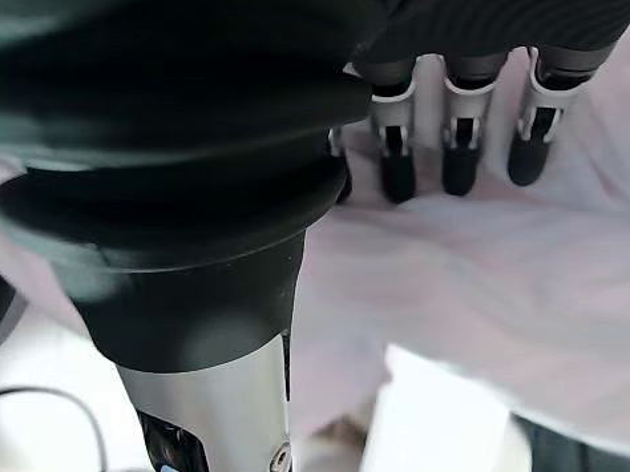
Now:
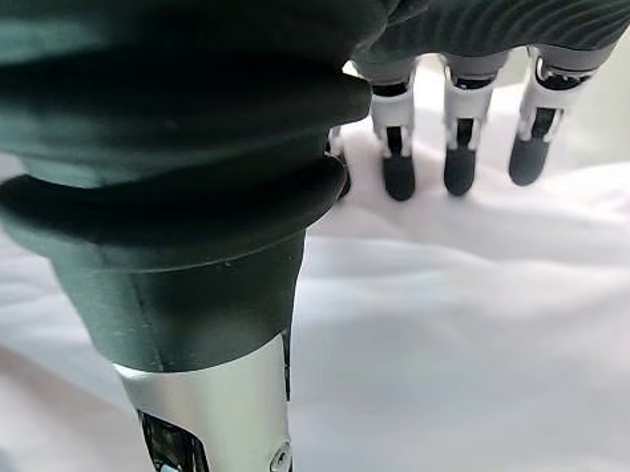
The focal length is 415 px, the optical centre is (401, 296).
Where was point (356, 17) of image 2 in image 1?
on the gripper
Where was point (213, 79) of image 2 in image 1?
on the gripper
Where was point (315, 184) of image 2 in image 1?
on the gripper
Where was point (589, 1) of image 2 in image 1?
on the gripper
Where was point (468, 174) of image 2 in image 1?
on the gripper
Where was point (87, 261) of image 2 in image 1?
on the gripper
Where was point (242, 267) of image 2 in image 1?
on the gripper
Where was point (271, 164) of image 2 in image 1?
on the gripper
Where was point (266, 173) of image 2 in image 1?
on the gripper
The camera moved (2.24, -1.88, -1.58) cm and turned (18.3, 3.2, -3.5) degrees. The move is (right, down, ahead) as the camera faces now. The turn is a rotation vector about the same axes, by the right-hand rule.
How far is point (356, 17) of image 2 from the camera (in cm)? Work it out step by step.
Same point in image 1: it moves with the camera, so can't triangulate
Estimated depth: about 5.0 cm
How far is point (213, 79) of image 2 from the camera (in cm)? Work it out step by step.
Same point in image 1: it moves with the camera, so can't triangulate
Estimated depth: about 4.3 cm
